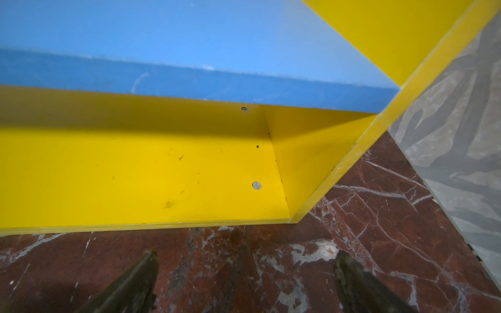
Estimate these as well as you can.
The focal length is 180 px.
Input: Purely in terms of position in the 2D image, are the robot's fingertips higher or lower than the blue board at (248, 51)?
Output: lower
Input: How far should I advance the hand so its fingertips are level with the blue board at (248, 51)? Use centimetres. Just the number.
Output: 2.5
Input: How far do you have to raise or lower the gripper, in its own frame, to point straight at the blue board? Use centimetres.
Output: up by 9.2
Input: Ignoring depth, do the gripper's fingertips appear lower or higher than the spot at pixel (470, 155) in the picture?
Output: lower
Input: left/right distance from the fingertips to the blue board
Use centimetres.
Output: right by 0.3
